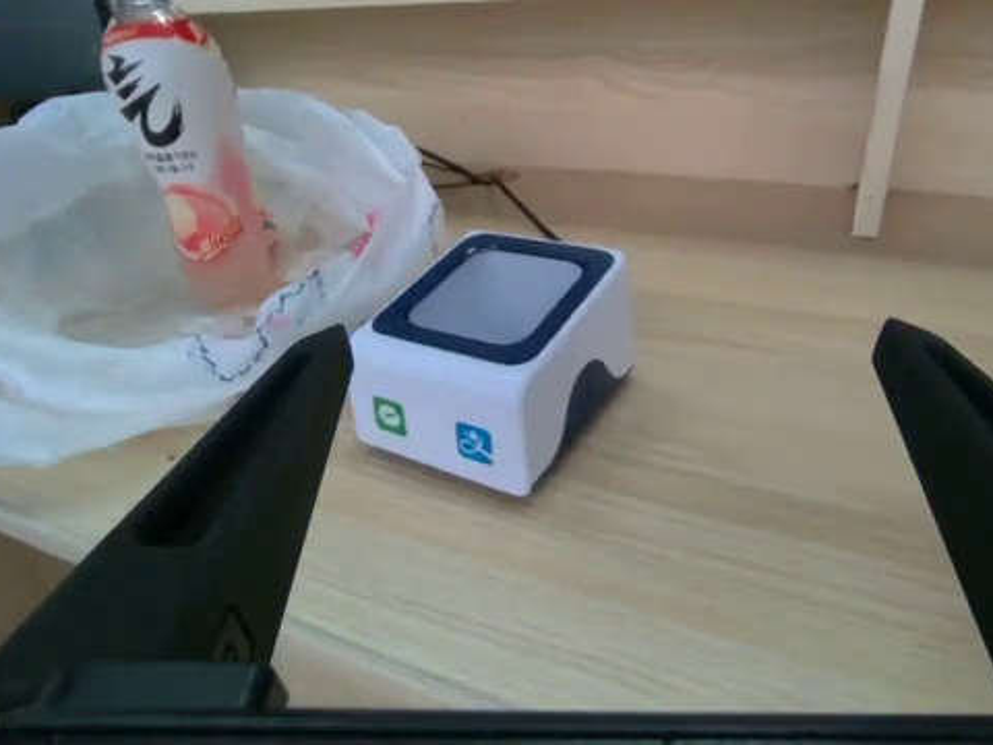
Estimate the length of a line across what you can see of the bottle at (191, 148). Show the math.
True size: about 6.0 cm
Opposite edges: (149, 167), (240, 128)
Size in pixels = sqrt((240 - 149)^2 + (167 - 128)^2) = 99 px
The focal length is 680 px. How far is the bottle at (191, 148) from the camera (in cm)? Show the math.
Depth = focal length * true size / size in pixels = 680 * 6.0 / 99 = 41.2 cm
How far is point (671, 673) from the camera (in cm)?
22.7
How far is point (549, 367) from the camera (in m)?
0.274
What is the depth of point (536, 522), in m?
0.285
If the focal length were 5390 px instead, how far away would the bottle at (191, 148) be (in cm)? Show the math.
Depth = focal length * true size / size in pixels = 5390 * 6.0 / 99 = 326.7 cm
